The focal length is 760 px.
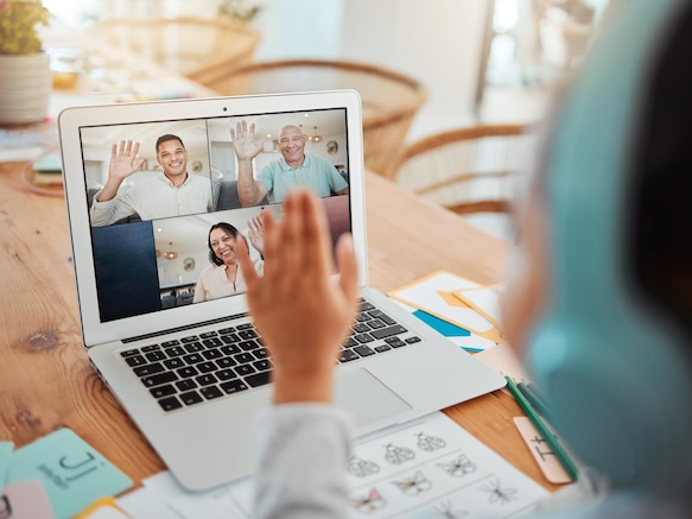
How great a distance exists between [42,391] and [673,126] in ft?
2.13

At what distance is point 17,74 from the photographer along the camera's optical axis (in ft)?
4.98

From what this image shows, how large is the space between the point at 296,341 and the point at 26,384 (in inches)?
15.2

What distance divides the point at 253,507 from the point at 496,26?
4.11m

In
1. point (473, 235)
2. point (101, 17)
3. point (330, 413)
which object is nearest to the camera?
point (330, 413)

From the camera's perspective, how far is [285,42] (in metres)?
4.03

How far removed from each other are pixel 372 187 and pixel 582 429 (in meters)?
0.97

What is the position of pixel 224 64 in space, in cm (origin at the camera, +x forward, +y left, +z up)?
(254, 40, 65)

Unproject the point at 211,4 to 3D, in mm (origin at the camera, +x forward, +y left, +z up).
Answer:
(3818, 671, 1277)

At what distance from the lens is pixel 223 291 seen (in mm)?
880

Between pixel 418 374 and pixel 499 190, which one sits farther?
pixel 499 190

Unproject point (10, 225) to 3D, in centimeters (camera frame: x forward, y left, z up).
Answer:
(115, 51, 5)

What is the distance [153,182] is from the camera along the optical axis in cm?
82

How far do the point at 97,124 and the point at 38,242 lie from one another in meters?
0.38

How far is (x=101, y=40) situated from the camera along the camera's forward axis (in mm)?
2502

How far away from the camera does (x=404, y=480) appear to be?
0.67m

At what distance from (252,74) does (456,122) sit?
212cm

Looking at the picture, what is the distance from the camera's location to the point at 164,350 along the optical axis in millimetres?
802

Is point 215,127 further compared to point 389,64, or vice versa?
point 389,64

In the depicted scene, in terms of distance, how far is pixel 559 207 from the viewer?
0.41m

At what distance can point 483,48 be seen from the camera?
14.0 ft

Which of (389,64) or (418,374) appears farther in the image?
(389,64)

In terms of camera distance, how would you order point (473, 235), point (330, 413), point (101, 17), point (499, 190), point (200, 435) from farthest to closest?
point (101, 17) > point (499, 190) > point (473, 235) > point (200, 435) > point (330, 413)
